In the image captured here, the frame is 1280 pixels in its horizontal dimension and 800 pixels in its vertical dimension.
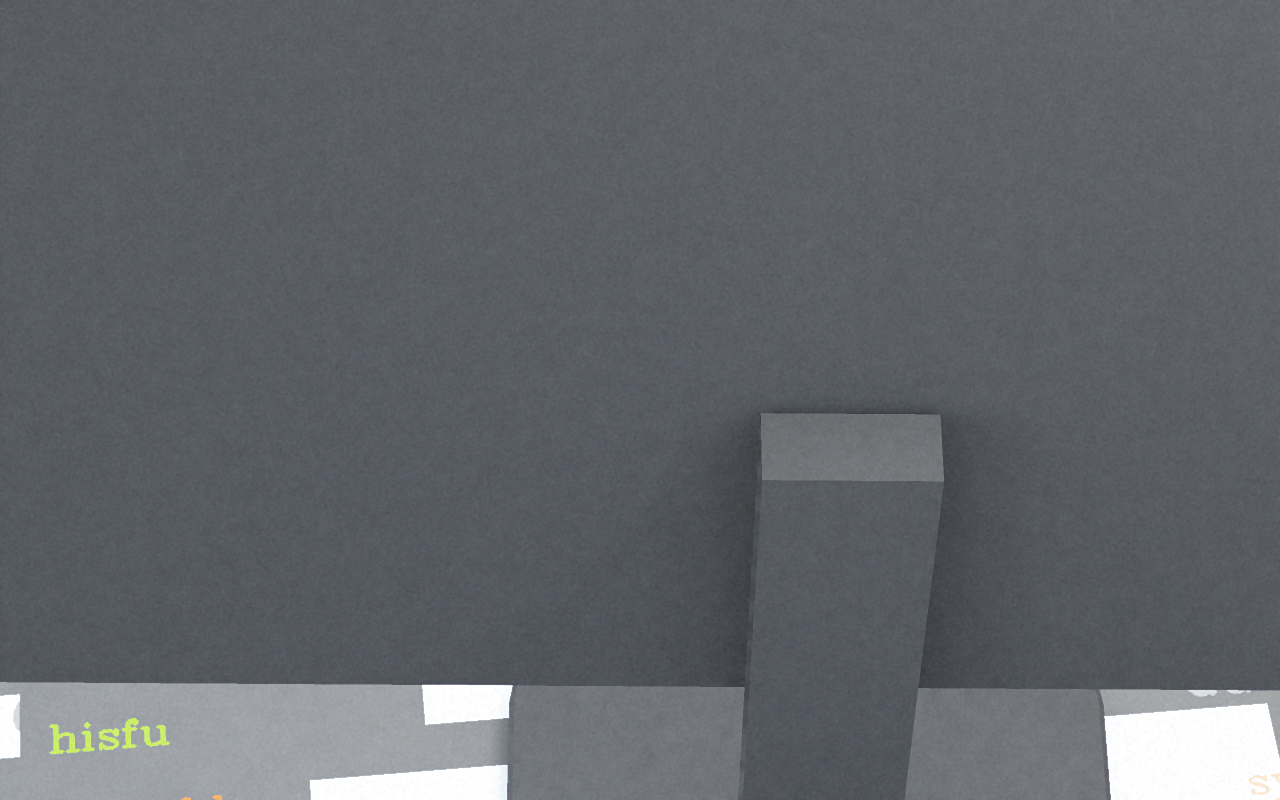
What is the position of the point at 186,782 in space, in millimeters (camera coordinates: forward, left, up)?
(1473, 166, -140)

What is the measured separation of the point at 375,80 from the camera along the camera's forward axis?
1.106m

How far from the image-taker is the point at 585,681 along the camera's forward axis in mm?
1356

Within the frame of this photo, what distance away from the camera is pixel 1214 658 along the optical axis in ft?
4.408

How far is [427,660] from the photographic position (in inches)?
52.96

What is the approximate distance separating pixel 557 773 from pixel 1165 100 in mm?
451

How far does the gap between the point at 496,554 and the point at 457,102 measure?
0.734ft

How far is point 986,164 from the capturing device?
1135mm

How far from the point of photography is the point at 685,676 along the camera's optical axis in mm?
1353

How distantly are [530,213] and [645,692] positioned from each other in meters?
0.372

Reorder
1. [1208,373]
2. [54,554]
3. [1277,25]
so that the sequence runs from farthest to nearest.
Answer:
[54,554] > [1208,373] > [1277,25]

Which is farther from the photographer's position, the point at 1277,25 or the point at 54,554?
the point at 54,554

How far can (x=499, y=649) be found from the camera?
1340 mm

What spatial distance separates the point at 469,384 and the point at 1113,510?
0.697 feet

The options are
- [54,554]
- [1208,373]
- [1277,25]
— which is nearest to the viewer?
[1277,25]

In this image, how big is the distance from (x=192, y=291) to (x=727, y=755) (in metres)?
0.369

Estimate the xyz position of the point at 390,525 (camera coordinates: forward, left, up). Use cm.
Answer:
(128.1, 7.9, -4.0)

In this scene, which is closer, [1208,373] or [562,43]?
[562,43]

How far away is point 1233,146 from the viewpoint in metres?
1.128

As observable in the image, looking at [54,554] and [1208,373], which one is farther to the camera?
[54,554]

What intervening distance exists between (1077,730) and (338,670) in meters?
0.294

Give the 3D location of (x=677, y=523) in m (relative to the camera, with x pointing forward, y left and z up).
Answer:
(1.280, -0.012, -0.039)

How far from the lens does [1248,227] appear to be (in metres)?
1.158
